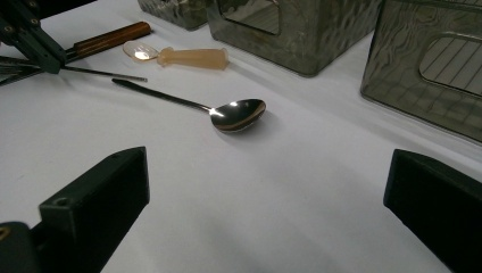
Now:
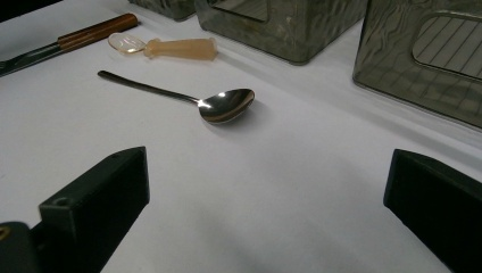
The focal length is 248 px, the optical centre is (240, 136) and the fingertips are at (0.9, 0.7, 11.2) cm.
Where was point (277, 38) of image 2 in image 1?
[287, 50]
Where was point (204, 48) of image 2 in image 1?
[215, 58]
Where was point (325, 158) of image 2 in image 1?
[333, 168]
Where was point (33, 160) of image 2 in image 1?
[50, 163]
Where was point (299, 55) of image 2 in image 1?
[308, 67]
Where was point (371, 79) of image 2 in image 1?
[378, 92]
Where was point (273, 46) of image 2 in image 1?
[283, 57]
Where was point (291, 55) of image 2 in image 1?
[300, 67]
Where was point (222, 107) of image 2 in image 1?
[234, 116]
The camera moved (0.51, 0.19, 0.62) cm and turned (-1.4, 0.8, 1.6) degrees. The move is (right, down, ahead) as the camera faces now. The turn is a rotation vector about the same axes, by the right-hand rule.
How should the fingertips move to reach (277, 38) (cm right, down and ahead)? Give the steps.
Match in image 1: (287, 50)
Lens distortion: small
With the camera's turn undone = (287, 50) rotated by (1.4, -0.8, -1.6) degrees = (281, 42)
Parallax in x = 281 - 277 = 4 px, too small to triangulate
Depth ~ 21.4 cm
Right of the camera = (x - centre x) * depth / focal length = (277 - 240) * 21.4 / 248 = 3.2 cm
Down from the camera = (y - centre y) * depth / focal length = (38 - 136) * 21.4 / 248 = -8.5 cm
From the fingertips = (right, down, depth) - fingertips = (3.2, -8.5, 21.4) - (0.9, 0.7, 11.2) = (2.3, -9.2, 10.2) cm
Between the fingers? no
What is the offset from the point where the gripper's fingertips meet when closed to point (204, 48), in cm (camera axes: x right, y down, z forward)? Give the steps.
Match in image 1: (215, 58)
Lens distortion: small
With the camera's turn undone = (215, 58) rotated by (1.4, -0.8, -1.6) degrees = (209, 52)
Parallax in x = 209 - 204 = 5 px, too small to triangulate
Depth ~ 23.9 cm
Right of the camera = (x - centre x) * depth / focal length = (204 - 240) * 23.9 / 248 = -3.5 cm
Down from the camera = (y - centre y) * depth / focal length = (48 - 136) * 23.9 / 248 = -8.5 cm
From the fingertips = (right, down, depth) - fingertips = (-3.5, -8.5, 23.9) - (0.9, 0.7, 11.2) = (-4.4, -9.2, 12.7) cm
Between the fingers? no
